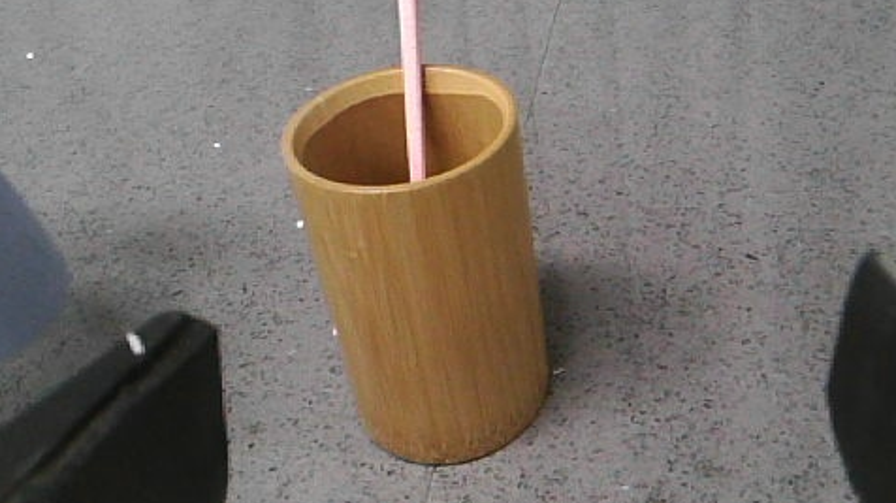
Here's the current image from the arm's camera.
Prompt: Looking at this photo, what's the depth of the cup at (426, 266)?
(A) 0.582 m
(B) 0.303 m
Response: B

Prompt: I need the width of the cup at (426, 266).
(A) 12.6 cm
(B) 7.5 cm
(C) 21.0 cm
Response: B

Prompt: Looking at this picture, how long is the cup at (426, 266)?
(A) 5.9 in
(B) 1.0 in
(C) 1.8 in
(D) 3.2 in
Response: A

